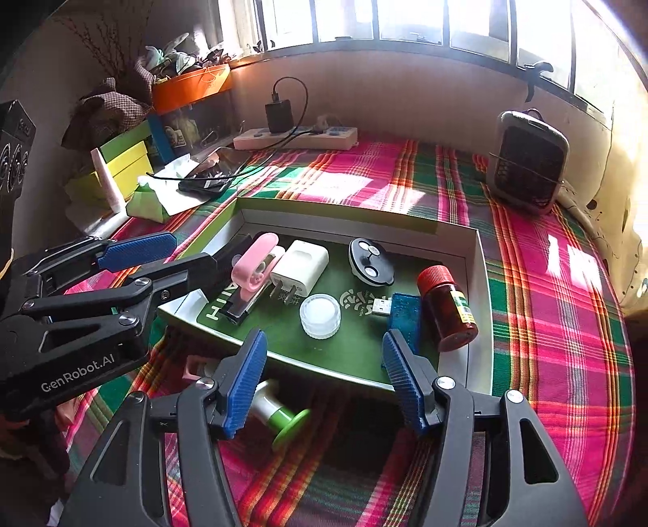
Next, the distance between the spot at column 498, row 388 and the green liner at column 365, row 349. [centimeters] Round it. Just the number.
11
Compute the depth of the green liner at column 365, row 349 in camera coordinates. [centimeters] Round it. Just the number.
16
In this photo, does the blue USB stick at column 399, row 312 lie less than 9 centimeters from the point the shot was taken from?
No.
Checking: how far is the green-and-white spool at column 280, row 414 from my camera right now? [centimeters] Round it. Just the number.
12
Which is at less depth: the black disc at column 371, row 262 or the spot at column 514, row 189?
black disc at column 371, row 262
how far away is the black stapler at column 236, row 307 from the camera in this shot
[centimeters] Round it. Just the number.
18
